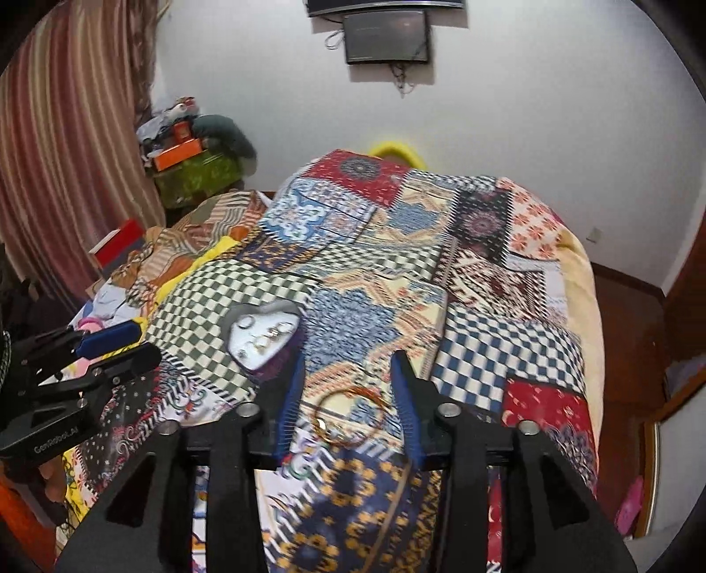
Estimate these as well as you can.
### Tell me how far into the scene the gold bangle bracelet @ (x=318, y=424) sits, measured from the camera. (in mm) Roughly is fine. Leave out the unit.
216

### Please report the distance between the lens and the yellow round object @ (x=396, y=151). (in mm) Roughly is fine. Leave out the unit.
1232

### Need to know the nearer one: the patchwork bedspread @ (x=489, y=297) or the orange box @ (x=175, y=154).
patchwork bedspread

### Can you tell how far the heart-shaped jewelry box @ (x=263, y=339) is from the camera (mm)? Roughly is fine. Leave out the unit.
297

